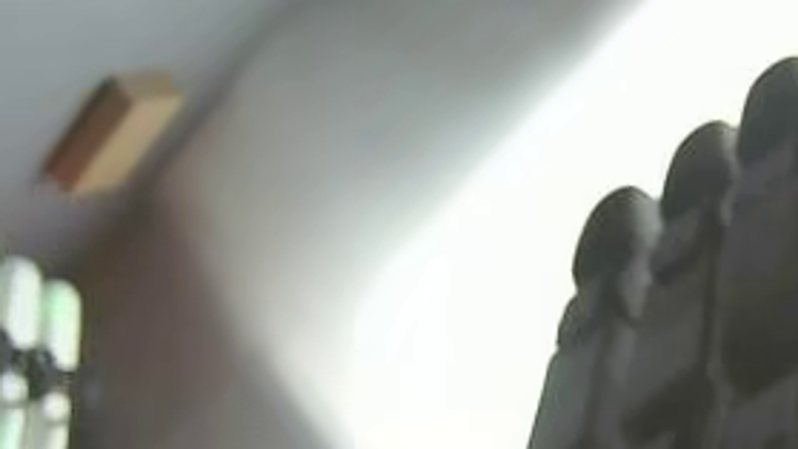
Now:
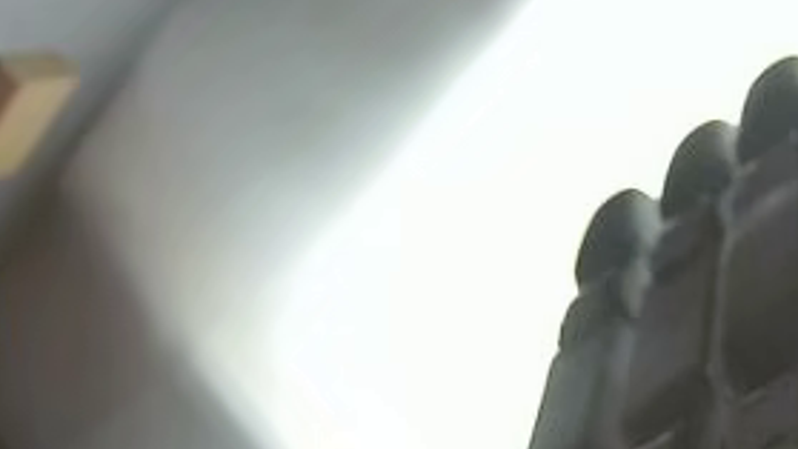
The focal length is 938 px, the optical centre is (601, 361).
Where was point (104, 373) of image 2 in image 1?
[185, 373]
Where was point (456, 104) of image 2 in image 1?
[539, 129]
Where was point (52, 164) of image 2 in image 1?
[149, 175]
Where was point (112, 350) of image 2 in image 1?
[195, 352]
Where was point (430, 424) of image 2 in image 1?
[499, 433]
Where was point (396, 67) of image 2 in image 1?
[483, 92]
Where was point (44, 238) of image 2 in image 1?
[134, 243]
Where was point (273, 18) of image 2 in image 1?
[367, 42]
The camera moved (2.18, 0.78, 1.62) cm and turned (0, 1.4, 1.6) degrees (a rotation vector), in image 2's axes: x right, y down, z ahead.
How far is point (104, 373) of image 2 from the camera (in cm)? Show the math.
Same point in image 1: (185, 373)
Lens distortion: small
Without the rotation = (185, 373) rotated by (0, -1.4, -1.6) degrees = (158, 385)
Disparity in x = 158 − 104 = 54 px
Pixels from centre = 158 − 601 = -443 px
Depth = (focal length × move right − pixels from centre × move ahead) ÷ disparity = (938 × 2.18 − (-443) × 1.62) ÷ 54 = (2044.84 − (-717.66)) ÷ 54 = 2762.5 ÷ 54 = 51.2 cm
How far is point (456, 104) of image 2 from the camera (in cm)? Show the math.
Same point in image 1: (539, 129)
Lens distortion: small
Without the rotation = (539, 129) rotated by (0, -1.4, -1.6) degrees = (509, 131)
Disparity in x = 509 − 456 = 53 px
Pixels from centre = 509 − 601 = -92 px
Depth = (focal length × move right − pixels from centre × move ahead) ÷ disparity = (938 × 2.18 − (-92) × 1.62) ÷ 53 = (2044.84 − (-149.04)) ÷ 53 = 2193.88 ÷ 53 = 41.4 cm
